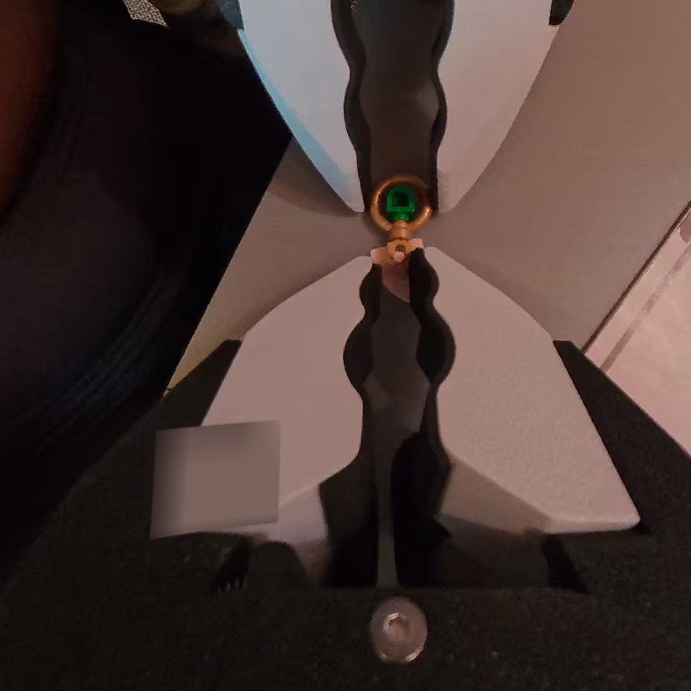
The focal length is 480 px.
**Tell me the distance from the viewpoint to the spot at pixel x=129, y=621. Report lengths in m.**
0.060 m

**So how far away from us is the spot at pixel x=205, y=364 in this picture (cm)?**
9.2 cm

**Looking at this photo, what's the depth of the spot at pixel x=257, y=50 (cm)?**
10.7 cm

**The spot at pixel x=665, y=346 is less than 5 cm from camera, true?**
no

